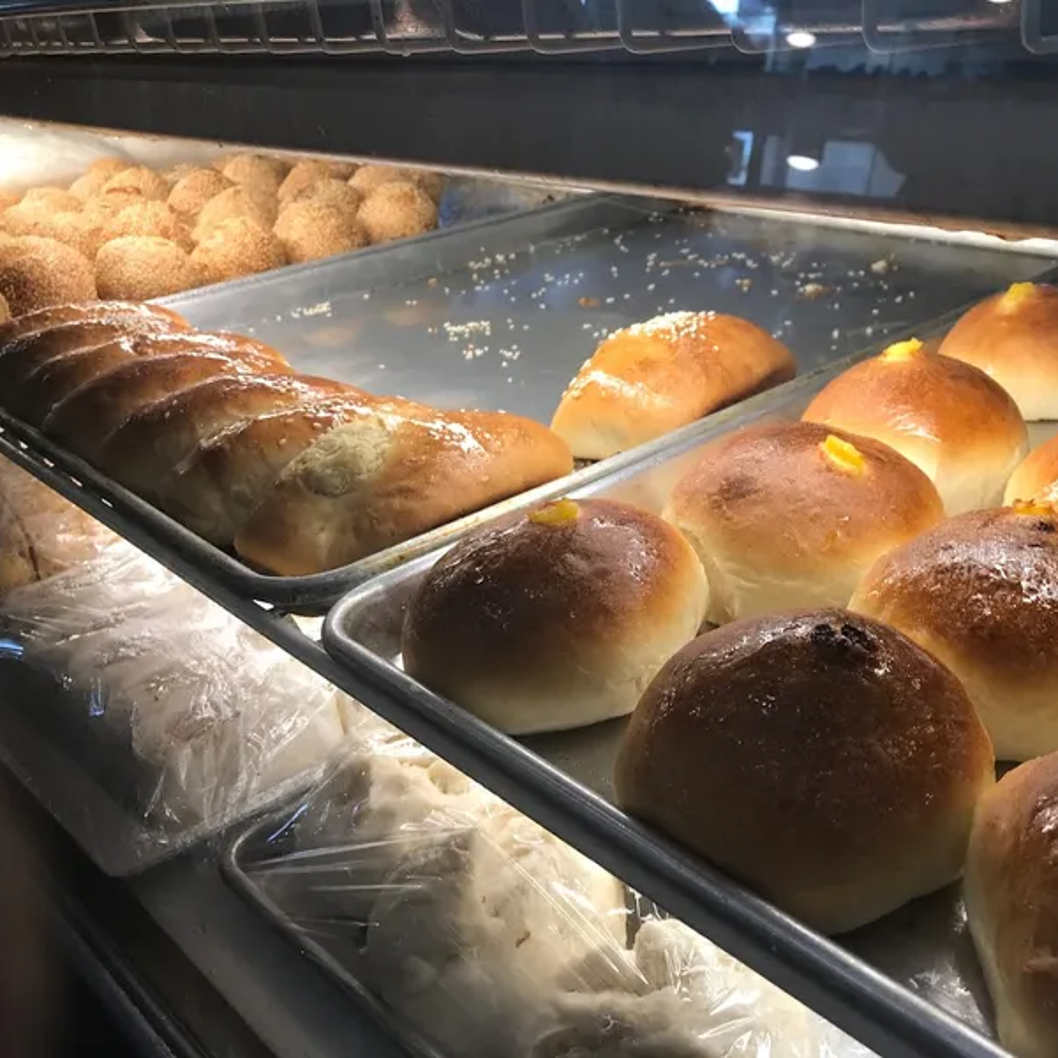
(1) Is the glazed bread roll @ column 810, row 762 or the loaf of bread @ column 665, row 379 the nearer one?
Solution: the glazed bread roll
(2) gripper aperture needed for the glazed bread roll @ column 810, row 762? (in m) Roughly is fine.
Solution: 0.10 m
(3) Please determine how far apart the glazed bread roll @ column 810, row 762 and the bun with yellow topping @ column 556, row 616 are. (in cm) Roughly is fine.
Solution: 12 cm
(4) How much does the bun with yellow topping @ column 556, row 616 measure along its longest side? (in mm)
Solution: 99 mm
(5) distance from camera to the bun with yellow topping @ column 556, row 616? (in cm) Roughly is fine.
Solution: 58 cm
